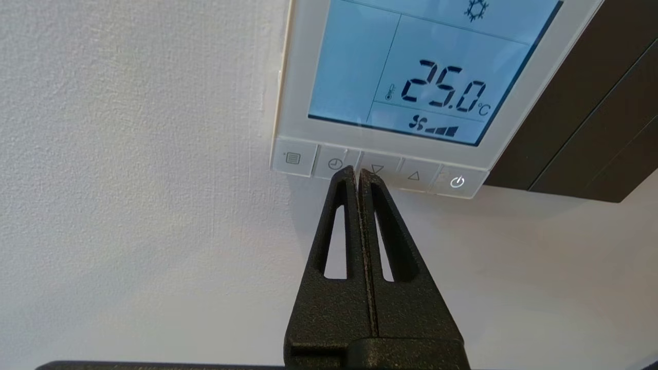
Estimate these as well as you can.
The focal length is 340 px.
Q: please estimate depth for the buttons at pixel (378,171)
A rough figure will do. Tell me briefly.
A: About 5 inches from the camera.
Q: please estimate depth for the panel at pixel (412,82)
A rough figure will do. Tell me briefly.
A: About 4 inches from the camera.
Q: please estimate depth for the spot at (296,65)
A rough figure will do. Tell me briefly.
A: About 4 inches from the camera.
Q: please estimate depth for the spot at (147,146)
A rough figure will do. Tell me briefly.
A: About 5 inches from the camera.
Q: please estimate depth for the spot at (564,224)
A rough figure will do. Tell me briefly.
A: About 7 inches from the camera.
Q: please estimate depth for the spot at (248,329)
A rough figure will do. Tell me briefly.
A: About 9 inches from the camera.
